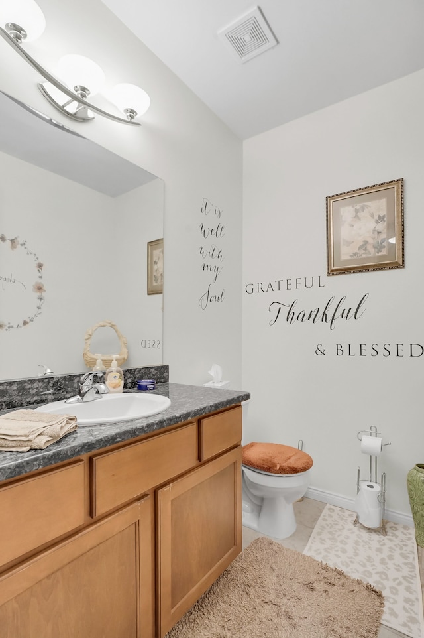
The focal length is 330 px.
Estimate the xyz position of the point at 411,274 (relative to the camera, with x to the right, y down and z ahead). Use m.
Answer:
(1.23, -0.28, 2.05)

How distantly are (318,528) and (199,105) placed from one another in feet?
9.32

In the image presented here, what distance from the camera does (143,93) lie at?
1.67 meters

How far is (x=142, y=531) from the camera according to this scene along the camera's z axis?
3.57 ft

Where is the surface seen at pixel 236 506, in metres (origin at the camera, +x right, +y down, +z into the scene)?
(0.12, 0.89, 1.58)

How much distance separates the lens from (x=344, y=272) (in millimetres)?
2271

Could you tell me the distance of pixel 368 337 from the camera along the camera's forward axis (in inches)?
86.4

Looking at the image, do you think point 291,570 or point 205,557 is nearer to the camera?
point 205,557

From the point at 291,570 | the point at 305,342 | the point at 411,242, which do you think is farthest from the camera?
the point at 305,342

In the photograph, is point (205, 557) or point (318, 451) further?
point (318, 451)

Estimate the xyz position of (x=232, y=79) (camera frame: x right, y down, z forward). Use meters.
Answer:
(0.13, -1.53, 2.12)

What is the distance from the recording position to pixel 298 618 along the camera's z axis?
1354 mm

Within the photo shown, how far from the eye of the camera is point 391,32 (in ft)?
5.87

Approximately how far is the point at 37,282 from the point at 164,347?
820 millimetres

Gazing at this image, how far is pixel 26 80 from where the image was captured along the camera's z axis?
1.33 meters

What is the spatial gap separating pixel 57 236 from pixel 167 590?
143cm

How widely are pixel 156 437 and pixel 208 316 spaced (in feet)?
4.24

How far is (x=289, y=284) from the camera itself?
2.50m

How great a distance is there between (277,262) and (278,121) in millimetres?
1071

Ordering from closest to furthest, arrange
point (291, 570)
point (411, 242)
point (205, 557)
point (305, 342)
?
point (205, 557)
point (291, 570)
point (411, 242)
point (305, 342)

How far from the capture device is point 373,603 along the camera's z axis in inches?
56.6

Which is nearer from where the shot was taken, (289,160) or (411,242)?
(411,242)

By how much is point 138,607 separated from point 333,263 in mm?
2102
